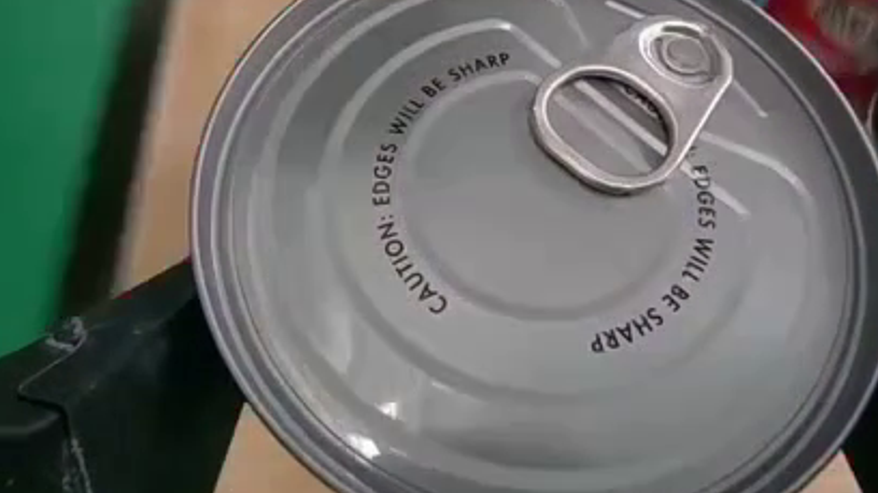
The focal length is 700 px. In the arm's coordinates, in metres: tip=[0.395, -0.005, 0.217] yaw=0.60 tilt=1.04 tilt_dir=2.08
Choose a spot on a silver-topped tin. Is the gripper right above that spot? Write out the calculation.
Silver-topped tin: pixel (539, 216)
Going straight down, the gripper lands at: (542, 273)
Error right in the picture ≈ -0.006 m
Error up in the picture ≈ -0.008 m (measured parallel to the ground, though from here the point appears above the landing spot)
Picture right, in the arm's axes = (cos(yaw), sin(yaw)) = (cos(0.60), sin(0.60)) = (0.825, 0.565)
Picture up, in the arm's axes = (-sin(yaw), cos(yaw)) = (-0.565, 0.825)
Move = error right × picture right + error up × picture up = -0.006 × (0.825, 0.565) + (-0.008) × (-0.565, 0.825) = (0.000, -0.010) m
New position = tip + move = (0.395, -0.005) + (0.000, -0.010) = (0.395, -0.015) m
Length of the move = √(0.000² + (-0.010)²) = 0.010 m
Lined up (within 0.02 m)? 0.010 < 0.02, so yes
